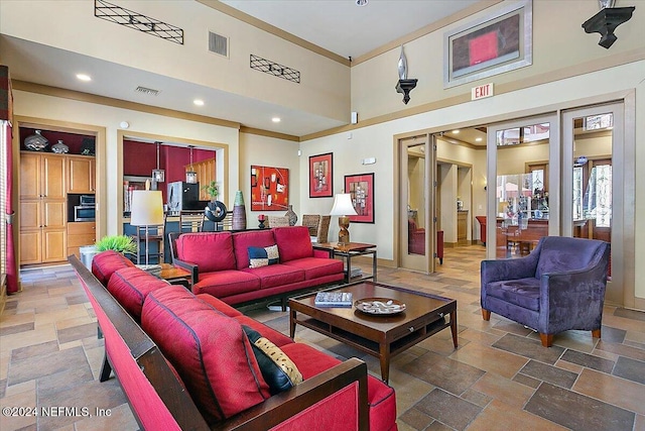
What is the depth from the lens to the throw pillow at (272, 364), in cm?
107.4
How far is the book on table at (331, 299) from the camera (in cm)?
259.8
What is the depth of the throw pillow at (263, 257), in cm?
389.6
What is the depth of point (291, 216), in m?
5.172
